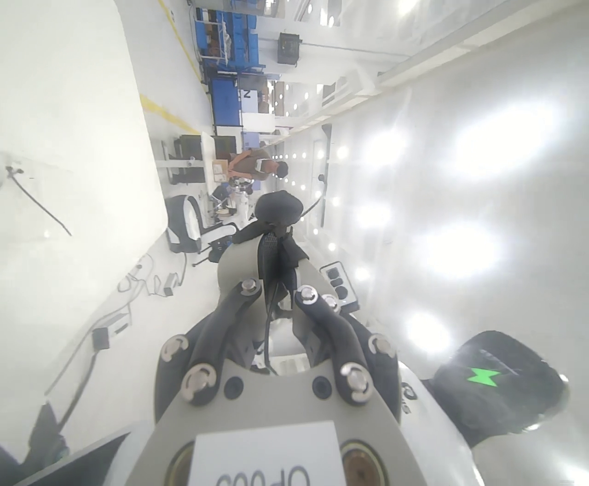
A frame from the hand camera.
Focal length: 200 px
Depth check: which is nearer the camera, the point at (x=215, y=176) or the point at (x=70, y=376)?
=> point at (x=70, y=376)
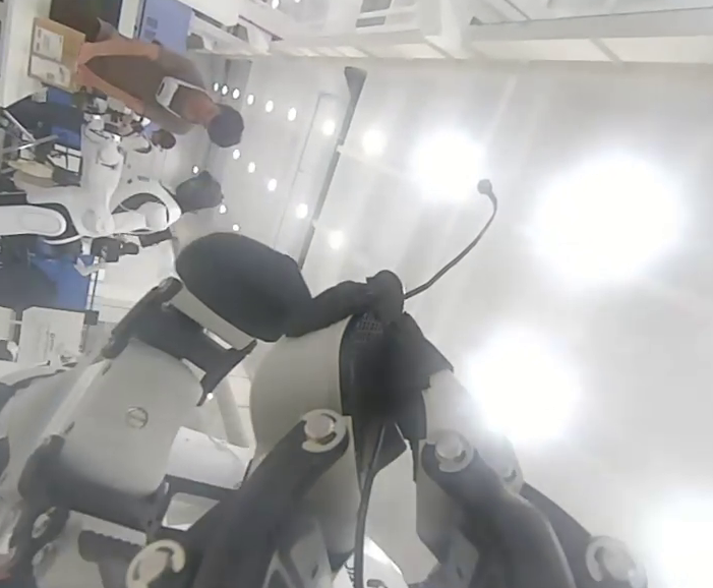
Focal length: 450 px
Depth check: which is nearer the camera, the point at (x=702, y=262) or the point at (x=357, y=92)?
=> point at (x=702, y=262)
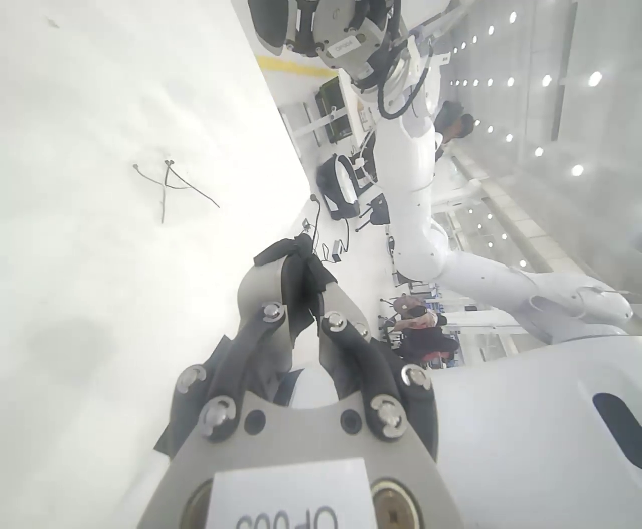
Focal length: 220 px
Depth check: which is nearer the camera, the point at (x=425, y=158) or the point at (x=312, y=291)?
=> point at (x=312, y=291)
